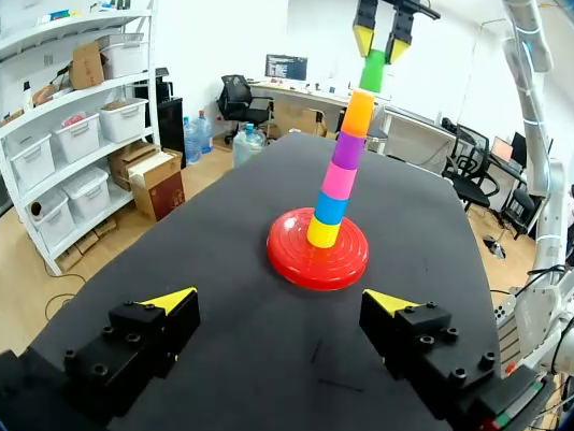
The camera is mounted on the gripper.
If I drew a straight line from the spot at pixel (318, 342) to the spot at pixel (392, 145), how long would it be?
1. 1.48m
2. 4.40m
3. 2.13m
4. 3.06m
Answer: 4. 3.06m
Depth estimate for the spot at pixel (242, 258), please.
1. 0.08m
2. 0.17m
3. 0.72m
4. 0.35m
Answer: 4. 0.35m
How far from the camera would you say the spot at pixel (412, 95) is?
1. 8.65m
2. 2.38m
3. 4.53m
Answer: 2. 2.38m
How much distance separates the camera from the spot at pixel (324, 80)?
1. 2.84m
2. 3.98m
Answer: 1. 2.84m
Which is nearer to us in this shot, the spot at pixel (305, 78) or the spot at pixel (318, 342)?
1. the spot at pixel (318, 342)
2. the spot at pixel (305, 78)
Answer: 1. the spot at pixel (318, 342)
